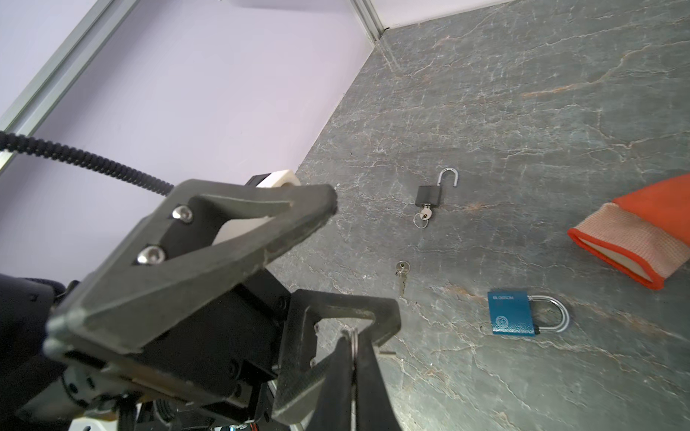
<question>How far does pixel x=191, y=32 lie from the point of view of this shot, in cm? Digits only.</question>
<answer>45.9</answer>
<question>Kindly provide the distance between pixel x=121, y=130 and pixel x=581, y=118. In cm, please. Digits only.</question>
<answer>68.1</answer>
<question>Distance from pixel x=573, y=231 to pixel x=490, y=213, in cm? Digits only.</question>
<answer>8.1</answer>
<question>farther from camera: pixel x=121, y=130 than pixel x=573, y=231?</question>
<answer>yes</answer>
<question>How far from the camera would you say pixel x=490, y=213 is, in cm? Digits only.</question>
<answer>29.9</answer>
